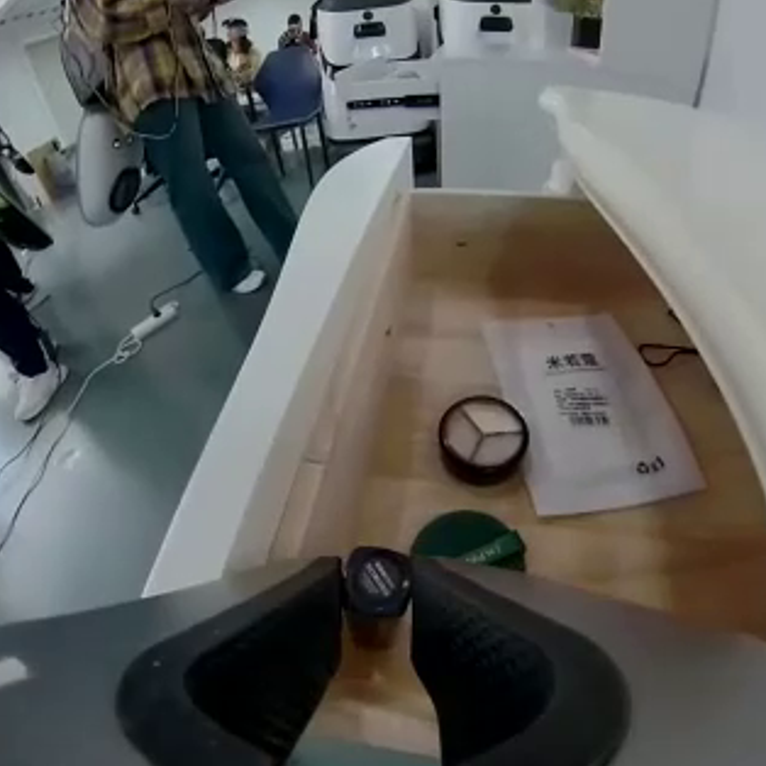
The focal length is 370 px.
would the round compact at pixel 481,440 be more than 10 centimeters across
No.
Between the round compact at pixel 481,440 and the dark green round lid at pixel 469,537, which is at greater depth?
The round compact, by depth.
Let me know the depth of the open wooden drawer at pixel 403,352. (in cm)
Its depth is about 25.8 centimeters.
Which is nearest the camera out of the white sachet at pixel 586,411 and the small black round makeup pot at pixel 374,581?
The small black round makeup pot is closer.
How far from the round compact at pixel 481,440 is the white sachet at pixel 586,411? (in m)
I'd say 0.076 meters.
